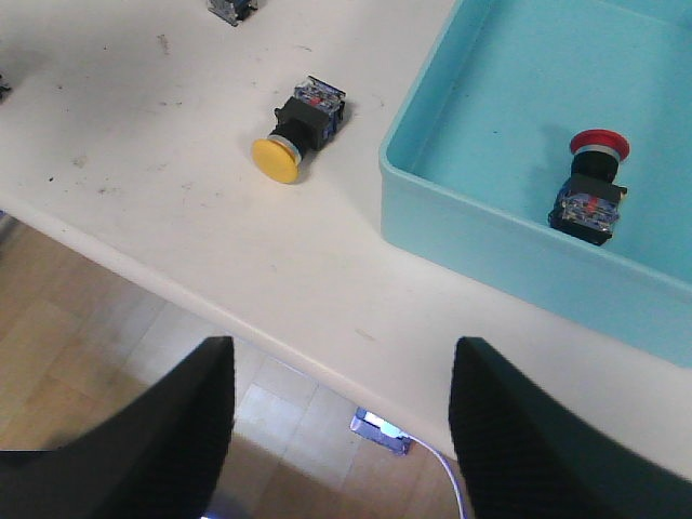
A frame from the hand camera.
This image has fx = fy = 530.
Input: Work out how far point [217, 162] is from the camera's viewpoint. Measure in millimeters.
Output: Its depth is about 397 mm.
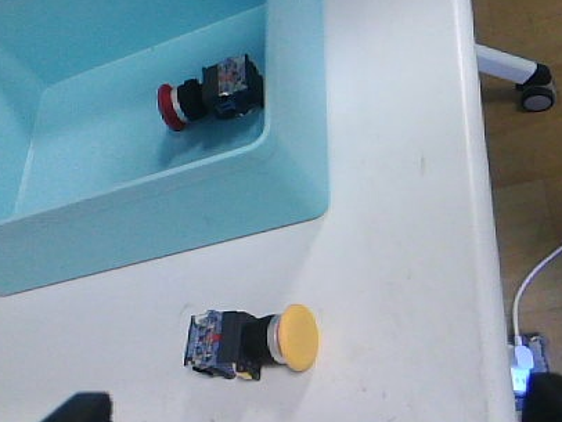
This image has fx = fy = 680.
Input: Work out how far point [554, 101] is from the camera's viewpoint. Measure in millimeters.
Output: Its depth is about 1311 mm.
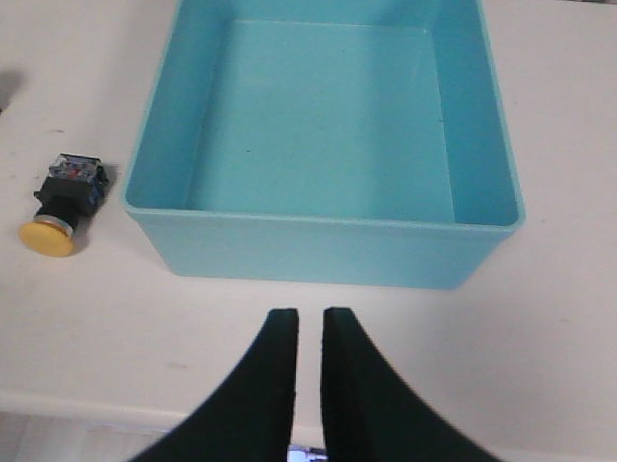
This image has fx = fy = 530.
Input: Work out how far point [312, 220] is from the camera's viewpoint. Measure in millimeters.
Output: Its depth is about 314 mm.
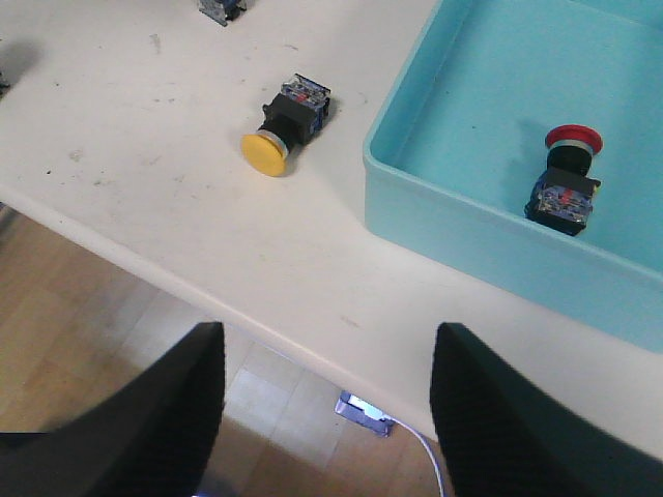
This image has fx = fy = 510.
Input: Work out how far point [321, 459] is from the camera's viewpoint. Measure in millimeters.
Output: Its depth is about 1056 mm.
